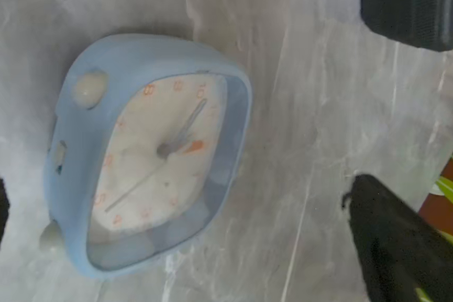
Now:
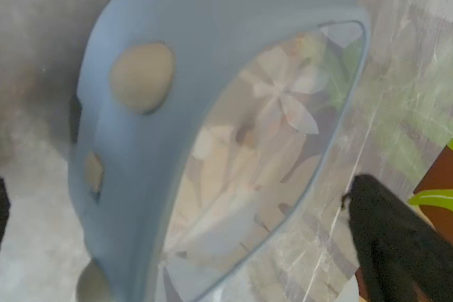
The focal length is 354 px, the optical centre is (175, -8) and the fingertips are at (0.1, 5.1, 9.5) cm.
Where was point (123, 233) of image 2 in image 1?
[72, 190]
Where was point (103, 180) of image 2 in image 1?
[65, 157]
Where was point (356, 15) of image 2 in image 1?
[233, 72]
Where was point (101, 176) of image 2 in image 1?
[63, 153]
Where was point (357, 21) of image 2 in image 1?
[236, 77]
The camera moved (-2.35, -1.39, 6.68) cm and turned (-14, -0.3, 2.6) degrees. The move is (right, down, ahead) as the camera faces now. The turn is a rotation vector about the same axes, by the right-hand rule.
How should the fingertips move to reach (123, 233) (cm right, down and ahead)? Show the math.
Same point in image 1: (72, 190)
Lens distortion: small
Corrected for the turn = (72, 190) rotated by (14, 0.3, -2.6) degrees = (90, 92)
Parallax in y = 92 - 233 = -141 px
Pixels from centre = 92 - (-8) = 100 px
Depth = (focal length · move down - pixels from centre · move ahead) / parallax = (354 · (-1.39) - 100 · 6.68) / (-141) = (-492.06 - 668) / (-141) = -1160.06 / (-141) = 8.2 cm
Right of the camera ≈ -1.2 cm
Down from the camera ≈ 5.2 cm
From the fingertips = (right, down, depth) - fingertips = (-1.2, 5.2, 8.2) - (0.1, 5.1, 9.5) = (-1.3, 0.1, -1.3) cm
Between the fingers? yes
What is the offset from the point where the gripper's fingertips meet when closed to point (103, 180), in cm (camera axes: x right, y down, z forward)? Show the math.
Same point in image 1: (65, 157)
Lens distortion: small
Corrected for the turn = (65, 157) rotated by (14, 0.3, -2.6) degrees = (81, 65)
Parallax in y = 65 - 180 = -115 px
Pixels from centre = 65 - (-8) = 73 px
Depth = (focal length · move down - pixels from centre · move ahead) / parallax = (354 · (-1.39) - 73 · 6.68) / (-115) = (-492.06 - 487.64) / (-115) = -979.7 / (-115) = 8.5 cm
Right of the camera ≈ -1.7 cm
Down from the camera ≈ 4.2 cm
From the fingertips = (right, down, depth) - fingertips = (-1.7, 4.2, 8.5) - (0.1, 5.1, 9.5) = (-1.8, -0.9, -1.0) cm
Between the fingers? maybe
